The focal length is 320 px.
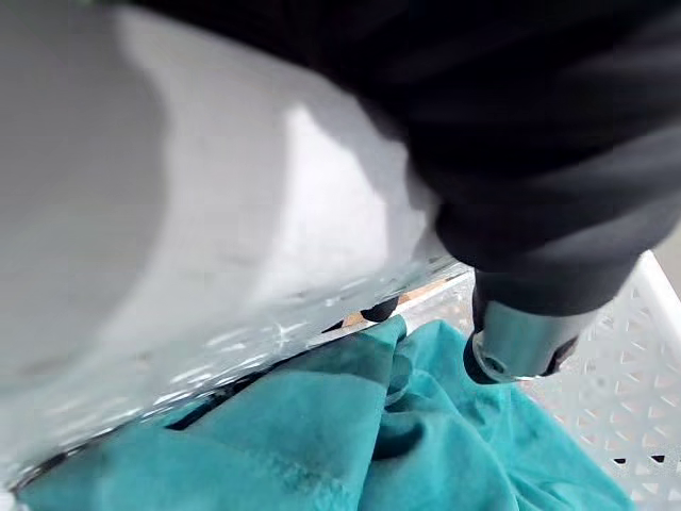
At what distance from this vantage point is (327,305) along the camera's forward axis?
0.232 feet

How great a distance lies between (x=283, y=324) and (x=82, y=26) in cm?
5.2

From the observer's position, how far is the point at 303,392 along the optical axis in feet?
0.289

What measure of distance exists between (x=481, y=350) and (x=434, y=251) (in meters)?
0.038

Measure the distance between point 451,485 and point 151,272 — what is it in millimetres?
94

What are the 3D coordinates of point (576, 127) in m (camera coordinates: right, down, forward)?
(0.029, -0.018, 0.041)

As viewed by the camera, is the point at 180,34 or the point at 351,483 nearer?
the point at 180,34

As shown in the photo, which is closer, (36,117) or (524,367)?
(36,117)

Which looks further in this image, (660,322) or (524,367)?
(660,322)

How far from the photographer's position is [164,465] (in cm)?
7.0

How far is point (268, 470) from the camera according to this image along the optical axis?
0.242ft

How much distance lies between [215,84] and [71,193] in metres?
0.020

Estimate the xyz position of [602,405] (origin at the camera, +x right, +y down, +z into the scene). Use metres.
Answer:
(0.117, 0.064, 0.148)

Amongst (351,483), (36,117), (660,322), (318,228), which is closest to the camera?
(36,117)

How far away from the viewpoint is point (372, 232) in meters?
0.060

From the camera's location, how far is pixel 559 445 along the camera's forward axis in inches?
5.34

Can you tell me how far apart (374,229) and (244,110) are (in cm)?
2.9

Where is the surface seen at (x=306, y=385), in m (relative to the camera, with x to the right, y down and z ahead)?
(-0.012, 0.033, 0.090)

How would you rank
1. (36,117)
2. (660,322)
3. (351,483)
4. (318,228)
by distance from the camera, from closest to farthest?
(36,117) → (318,228) → (351,483) → (660,322)

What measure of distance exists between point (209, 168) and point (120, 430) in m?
0.069

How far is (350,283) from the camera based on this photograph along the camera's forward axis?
65 mm

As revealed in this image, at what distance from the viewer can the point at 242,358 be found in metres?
0.078

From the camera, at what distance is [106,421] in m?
0.068
